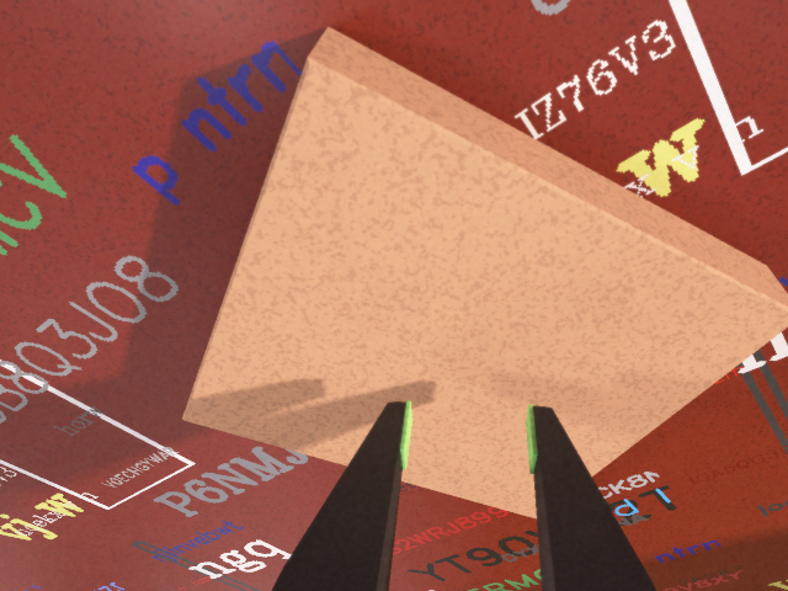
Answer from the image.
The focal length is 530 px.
**How far apart sideways are the gripper tips and the spot at pixel (x=1, y=323), and in what direction, in cm?**
Left 15.5cm

**how much to nudge the hand left or right for the spot at pixel (x=108, y=78)
Use cm.**
Left 8.6cm

**Side of the spot at pixel (x=241, y=541) with respect to the end effector: left or right?**
Left

